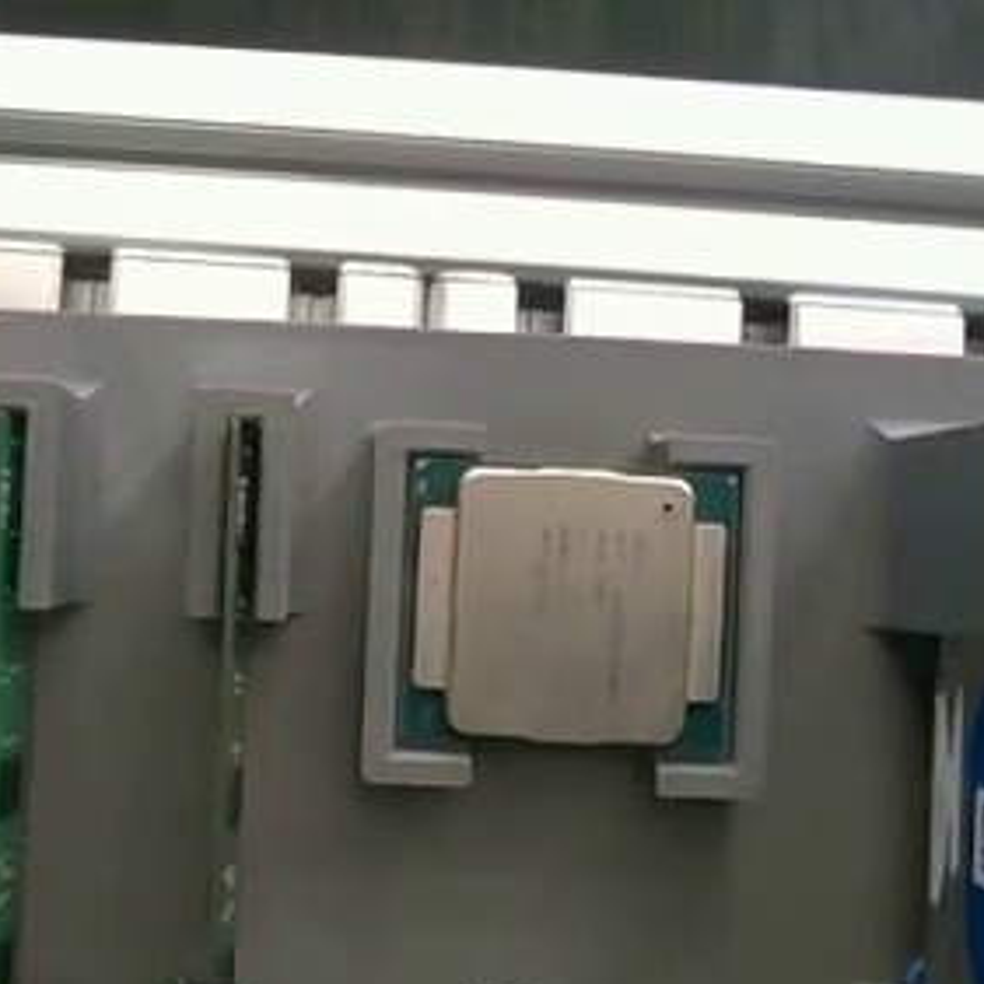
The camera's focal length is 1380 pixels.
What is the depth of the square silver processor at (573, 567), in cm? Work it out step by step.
Physical span ≈ 4.3 cm
Edge pixels: (564, 744), (578, 471)
Apparent span = √((578 − 564)² + (744 − 471)²) = 273 px
Distance = focal length × physical span / apparent span = 1380 × 4.3 / 273 = 21.7 cm
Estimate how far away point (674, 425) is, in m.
0.235
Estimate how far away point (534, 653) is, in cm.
21.9
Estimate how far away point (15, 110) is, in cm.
24.2
